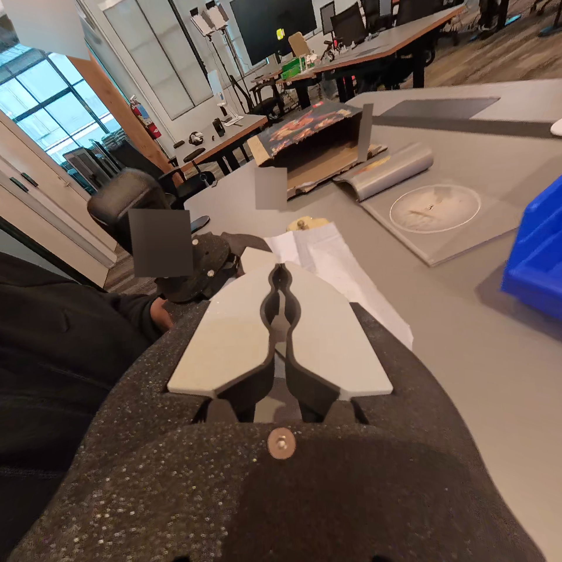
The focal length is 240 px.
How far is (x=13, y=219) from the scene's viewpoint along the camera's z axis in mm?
2152

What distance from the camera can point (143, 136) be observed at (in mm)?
2462

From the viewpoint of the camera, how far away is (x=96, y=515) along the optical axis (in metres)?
0.04

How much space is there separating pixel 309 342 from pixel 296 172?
0.62m

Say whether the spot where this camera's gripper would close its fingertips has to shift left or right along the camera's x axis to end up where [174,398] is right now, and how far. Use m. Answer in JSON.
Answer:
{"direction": "left", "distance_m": 0.028}

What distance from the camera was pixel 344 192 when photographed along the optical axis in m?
0.46

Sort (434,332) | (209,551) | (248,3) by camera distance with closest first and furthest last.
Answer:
(209,551) → (434,332) → (248,3)

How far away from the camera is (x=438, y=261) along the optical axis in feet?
0.90

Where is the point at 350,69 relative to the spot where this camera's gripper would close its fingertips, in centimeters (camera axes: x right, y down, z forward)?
(68.2, -205.2, 215.8)

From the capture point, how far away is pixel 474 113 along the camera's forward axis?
46.5 centimetres

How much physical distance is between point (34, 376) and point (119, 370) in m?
0.07

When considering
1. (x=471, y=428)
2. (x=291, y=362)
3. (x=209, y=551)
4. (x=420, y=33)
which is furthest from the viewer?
(x=420, y=33)

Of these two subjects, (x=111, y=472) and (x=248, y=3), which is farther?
(x=248, y=3)

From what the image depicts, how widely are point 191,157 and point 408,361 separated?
2060 mm

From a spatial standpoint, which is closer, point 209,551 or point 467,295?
point 209,551

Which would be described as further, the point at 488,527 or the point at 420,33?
the point at 420,33

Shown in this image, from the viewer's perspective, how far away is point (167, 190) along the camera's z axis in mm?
2030

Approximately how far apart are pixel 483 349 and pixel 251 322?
0.23m

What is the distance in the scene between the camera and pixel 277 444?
2.04 inches

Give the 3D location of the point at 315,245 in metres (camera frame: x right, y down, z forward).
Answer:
(0.028, -0.029, 0.191)

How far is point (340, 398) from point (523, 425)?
0.20 m

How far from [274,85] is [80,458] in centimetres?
507.0

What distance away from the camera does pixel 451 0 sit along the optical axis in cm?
329.2

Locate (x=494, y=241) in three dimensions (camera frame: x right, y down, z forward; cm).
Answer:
(24.2, -4.4, 26.8)

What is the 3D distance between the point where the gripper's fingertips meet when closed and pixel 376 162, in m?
0.37

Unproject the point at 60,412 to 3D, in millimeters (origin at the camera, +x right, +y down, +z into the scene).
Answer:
(-180, 107, 192)

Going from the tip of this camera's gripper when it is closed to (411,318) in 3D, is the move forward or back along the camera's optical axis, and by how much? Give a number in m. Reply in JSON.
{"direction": "forward", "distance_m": 0.104}
